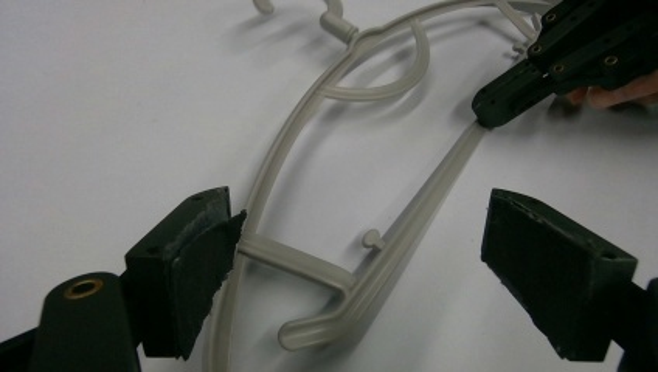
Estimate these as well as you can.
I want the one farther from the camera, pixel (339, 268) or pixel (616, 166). pixel (616, 166)
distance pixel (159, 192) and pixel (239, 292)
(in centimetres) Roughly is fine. 7 cm
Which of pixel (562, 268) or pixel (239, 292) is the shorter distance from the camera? pixel (562, 268)
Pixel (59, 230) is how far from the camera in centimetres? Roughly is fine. 16 cm
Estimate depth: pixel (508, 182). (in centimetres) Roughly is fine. 21 cm
